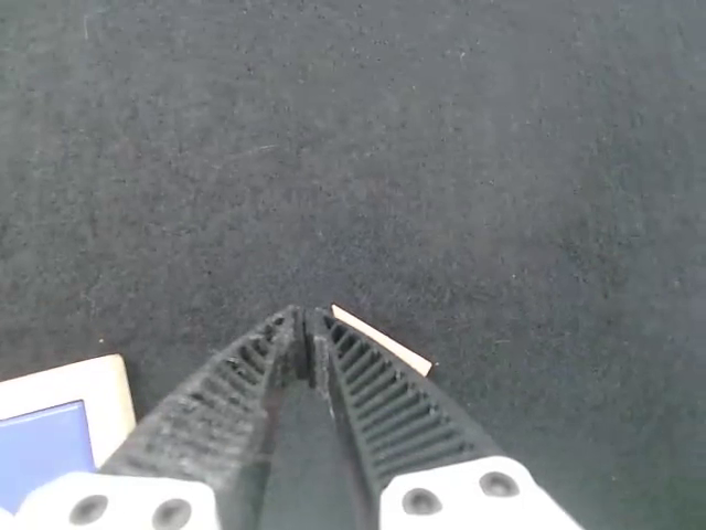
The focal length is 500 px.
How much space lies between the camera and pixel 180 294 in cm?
15.6

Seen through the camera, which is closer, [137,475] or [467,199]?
[137,475]

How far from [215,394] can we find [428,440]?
41mm

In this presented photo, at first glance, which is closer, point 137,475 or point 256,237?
point 137,475

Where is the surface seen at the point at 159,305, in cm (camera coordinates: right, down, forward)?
(-5.8, 1.5, 15.5)

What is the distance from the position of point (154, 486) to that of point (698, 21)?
0.732 ft

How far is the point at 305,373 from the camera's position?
127 millimetres

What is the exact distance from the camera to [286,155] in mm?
164

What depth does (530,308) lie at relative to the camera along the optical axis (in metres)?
0.161

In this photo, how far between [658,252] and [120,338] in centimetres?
17.4

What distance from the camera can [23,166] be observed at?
6.26 inches

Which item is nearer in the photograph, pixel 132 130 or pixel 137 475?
pixel 137 475

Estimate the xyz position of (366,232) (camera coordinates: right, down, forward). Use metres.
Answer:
(0.006, -0.008, 0.162)

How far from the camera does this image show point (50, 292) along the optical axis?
154mm

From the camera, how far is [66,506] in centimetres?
7.0

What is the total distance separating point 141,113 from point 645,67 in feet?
0.568

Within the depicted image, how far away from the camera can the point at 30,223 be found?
156 millimetres

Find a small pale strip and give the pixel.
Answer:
(381,341)
